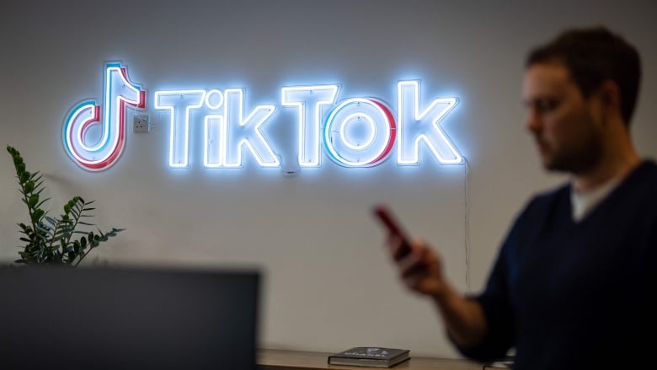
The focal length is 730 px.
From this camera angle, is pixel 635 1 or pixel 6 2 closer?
pixel 635 1

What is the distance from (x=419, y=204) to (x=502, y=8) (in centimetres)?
118

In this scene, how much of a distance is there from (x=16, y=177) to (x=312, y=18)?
7.30 ft

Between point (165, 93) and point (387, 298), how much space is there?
6.08 feet

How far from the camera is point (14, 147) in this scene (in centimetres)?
485

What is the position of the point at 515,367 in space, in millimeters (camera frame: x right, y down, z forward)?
(427, 419, 1675)

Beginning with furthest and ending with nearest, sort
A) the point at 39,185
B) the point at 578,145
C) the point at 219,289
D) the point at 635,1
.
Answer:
the point at 39,185, the point at 635,1, the point at 578,145, the point at 219,289

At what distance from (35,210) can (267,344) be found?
5.21 feet

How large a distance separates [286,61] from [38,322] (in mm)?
3418

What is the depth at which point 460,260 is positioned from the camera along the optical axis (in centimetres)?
401

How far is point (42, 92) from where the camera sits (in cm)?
483

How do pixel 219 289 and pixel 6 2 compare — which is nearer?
pixel 219 289

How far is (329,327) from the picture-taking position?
418 centimetres

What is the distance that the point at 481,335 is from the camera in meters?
1.73

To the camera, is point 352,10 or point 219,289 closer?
point 219,289

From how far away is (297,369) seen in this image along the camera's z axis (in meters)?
3.66

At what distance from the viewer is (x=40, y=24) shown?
16.1 ft

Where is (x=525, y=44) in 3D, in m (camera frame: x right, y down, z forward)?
(1.08, -0.77, 4.02)

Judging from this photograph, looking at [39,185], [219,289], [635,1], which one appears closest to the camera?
[219,289]

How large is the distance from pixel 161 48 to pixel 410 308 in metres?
2.24

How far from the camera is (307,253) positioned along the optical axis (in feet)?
13.9

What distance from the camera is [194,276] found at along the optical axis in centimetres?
103

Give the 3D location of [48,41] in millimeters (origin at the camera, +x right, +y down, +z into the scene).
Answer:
(-1858, -950, 4852)
